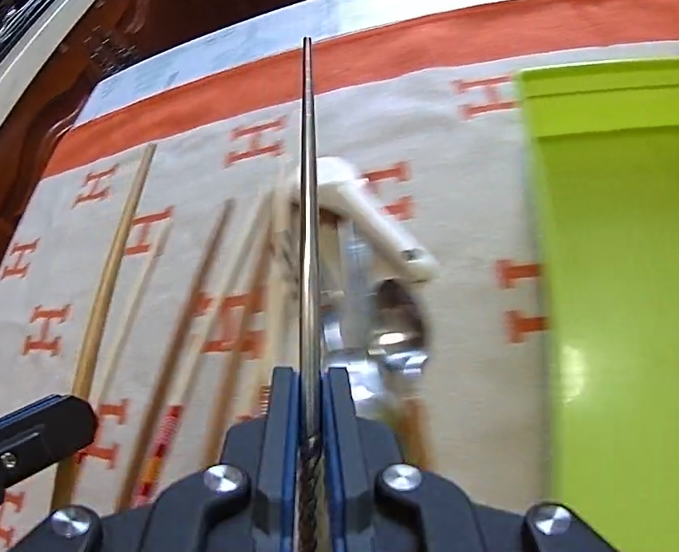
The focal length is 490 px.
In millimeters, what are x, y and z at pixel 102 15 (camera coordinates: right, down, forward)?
(-388, -429, 657)

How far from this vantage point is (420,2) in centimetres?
38.9

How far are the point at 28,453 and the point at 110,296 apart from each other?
216mm

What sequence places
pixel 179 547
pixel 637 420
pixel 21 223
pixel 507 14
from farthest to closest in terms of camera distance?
pixel 21 223
pixel 507 14
pixel 637 420
pixel 179 547

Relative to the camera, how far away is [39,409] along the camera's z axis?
0.13 metres

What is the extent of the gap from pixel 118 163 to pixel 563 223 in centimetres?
37.7

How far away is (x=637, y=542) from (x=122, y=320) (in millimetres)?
319

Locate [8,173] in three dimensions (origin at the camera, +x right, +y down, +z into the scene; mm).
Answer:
(-417, -127, 507)

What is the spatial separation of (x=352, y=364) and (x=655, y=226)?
0.555 feet

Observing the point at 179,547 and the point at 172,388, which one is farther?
the point at 172,388

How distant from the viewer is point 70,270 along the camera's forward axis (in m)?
0.36

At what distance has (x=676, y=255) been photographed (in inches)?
7.89

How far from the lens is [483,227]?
0.826 ft

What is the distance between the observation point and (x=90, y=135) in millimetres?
472

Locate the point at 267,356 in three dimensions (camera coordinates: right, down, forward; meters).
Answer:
(-0.038, 0.043, 0.257)

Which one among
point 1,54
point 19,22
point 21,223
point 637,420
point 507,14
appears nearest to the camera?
point 637,420

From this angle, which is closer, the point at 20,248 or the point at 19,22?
the point at 20,248

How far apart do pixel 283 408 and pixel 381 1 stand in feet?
1.40

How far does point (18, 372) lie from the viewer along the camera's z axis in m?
0.32

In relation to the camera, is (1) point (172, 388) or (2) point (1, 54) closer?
(1) point (172, 388)

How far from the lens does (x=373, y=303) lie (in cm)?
24.1

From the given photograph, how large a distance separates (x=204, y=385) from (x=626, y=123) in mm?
285

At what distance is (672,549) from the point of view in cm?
14.0
